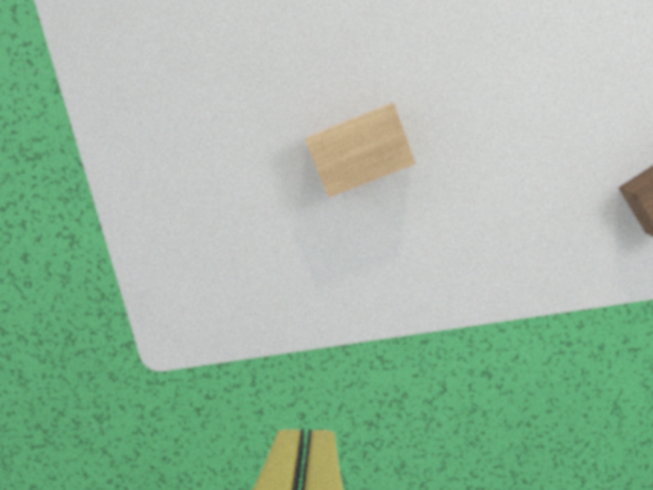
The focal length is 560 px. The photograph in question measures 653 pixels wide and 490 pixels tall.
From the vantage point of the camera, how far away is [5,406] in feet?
1.44

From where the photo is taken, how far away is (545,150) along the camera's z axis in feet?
1.20

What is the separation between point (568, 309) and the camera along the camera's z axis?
39.5cm

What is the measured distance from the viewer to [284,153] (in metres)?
0.38

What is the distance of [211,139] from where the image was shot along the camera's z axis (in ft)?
1.23

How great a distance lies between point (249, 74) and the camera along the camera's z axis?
1.190 feet

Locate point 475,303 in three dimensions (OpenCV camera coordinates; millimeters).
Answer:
(106, 41, 397)

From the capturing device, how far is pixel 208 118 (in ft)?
1.22

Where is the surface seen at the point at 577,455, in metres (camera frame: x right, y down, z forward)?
(0.194, 0.162, 0.427)

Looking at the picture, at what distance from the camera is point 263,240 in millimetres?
392

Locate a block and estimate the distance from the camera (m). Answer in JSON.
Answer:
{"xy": [360, 150], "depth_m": 0.344}
